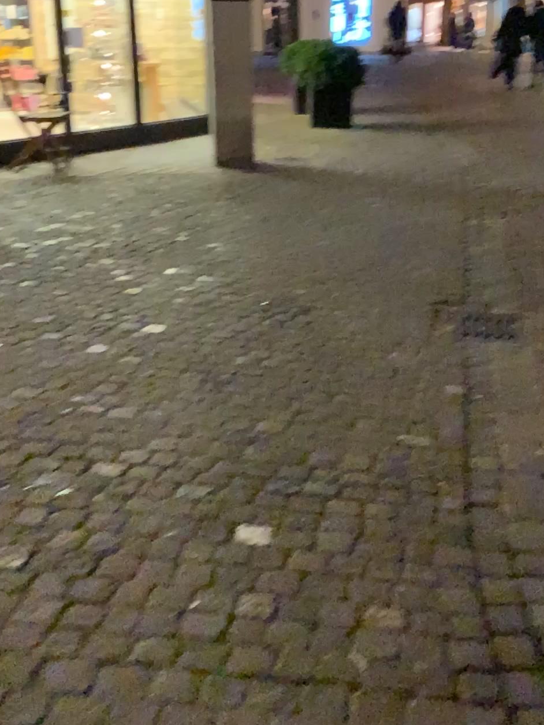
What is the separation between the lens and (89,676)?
6.49 feet

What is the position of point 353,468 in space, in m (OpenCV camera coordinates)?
(0.25, 0.33, 2.86)

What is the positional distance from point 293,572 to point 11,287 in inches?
104

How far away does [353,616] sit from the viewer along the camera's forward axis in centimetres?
218

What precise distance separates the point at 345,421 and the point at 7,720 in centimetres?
159

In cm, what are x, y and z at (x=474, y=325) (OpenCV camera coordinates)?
(91, -16, 409)

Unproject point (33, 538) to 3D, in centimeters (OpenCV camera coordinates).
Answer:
(-61, 45, 246)

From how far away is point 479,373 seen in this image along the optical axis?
11.7 ft

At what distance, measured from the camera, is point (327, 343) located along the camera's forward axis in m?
3.88

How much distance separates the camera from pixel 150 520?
2550mm

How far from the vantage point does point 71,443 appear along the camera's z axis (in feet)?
9.72

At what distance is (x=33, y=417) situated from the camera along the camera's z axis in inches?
123

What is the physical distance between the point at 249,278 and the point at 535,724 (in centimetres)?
314

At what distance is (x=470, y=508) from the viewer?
2.65 metres

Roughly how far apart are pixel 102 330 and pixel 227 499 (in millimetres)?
1504

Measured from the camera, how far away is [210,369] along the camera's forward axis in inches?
141
